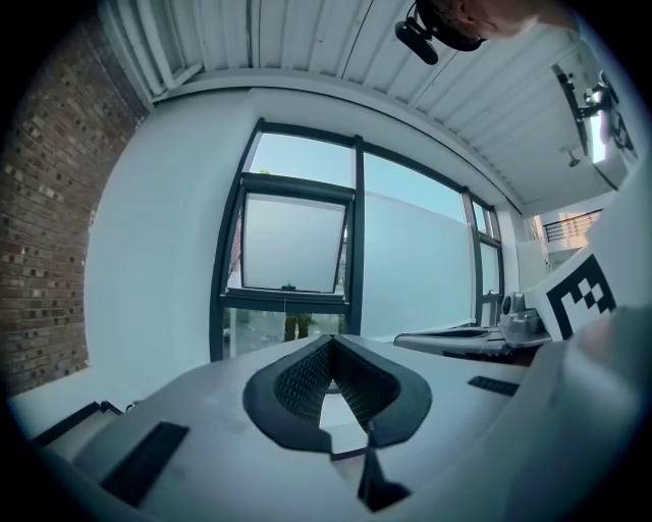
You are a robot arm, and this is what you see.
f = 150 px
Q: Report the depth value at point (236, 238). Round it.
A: Estimated at 1.03 m.
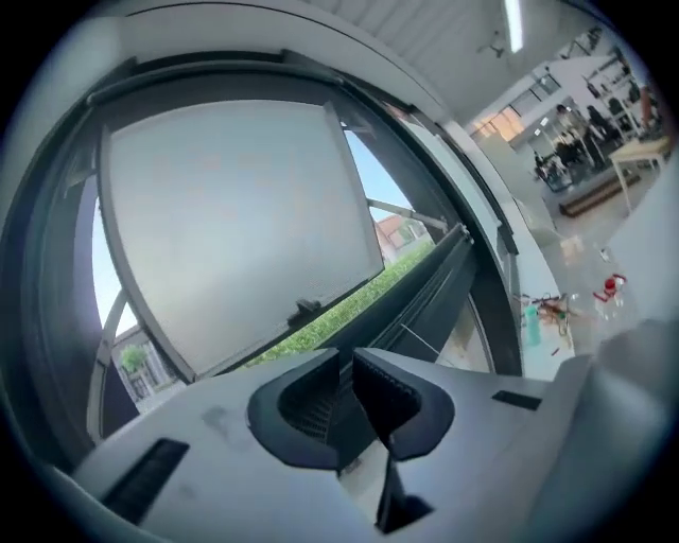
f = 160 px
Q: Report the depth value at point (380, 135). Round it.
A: Estimated at 0.44 m.
